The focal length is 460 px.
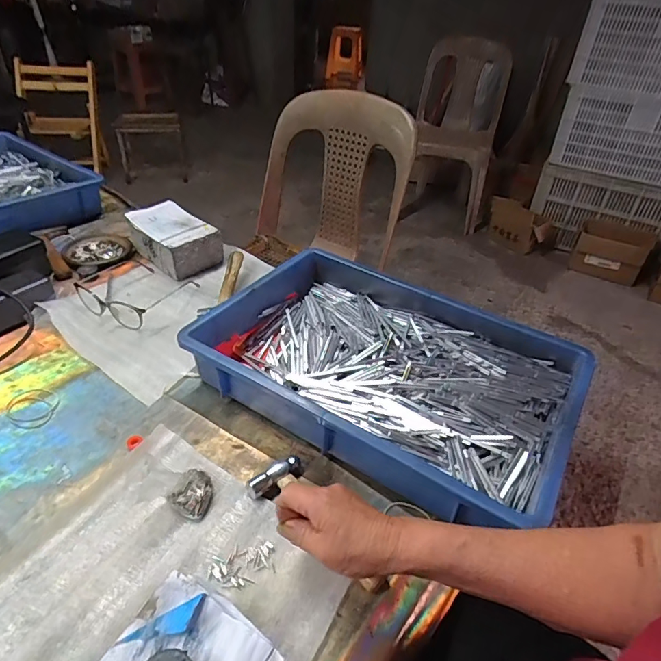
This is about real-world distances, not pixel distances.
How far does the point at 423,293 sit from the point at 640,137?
1294 millimetres

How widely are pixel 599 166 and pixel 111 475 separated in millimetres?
1750

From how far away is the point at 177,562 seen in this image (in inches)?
16.05

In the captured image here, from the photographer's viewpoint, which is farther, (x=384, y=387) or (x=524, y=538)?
(x=384, y=387)

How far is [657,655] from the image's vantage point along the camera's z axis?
230 mm

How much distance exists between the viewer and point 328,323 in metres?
0.66

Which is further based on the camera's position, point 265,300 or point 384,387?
point 265,300

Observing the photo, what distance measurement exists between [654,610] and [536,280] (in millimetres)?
1521

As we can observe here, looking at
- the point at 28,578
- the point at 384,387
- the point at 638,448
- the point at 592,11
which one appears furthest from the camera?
the point at 592,11

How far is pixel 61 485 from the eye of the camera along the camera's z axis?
1.507 ft

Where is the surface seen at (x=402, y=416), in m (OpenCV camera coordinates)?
(0.080, 0.095, 0.505)

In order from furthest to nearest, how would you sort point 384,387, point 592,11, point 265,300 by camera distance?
1. point 592,11
2. point 265,300
3. point 384,387

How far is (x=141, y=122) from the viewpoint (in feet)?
6.68

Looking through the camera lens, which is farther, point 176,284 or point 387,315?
point 176,284

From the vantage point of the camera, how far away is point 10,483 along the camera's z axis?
0.46m

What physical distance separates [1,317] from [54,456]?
254 millimetres

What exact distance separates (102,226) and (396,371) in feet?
2.13

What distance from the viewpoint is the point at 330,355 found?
1.998 feet

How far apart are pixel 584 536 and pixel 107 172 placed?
8.113 ft

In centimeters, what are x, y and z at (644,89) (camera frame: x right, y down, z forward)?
(92.4, -70.7, 134.3)

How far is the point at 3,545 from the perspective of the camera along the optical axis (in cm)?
40.9

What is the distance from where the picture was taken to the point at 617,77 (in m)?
1.34

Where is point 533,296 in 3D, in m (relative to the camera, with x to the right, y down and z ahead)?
(0.718, -0.120, 1.617)
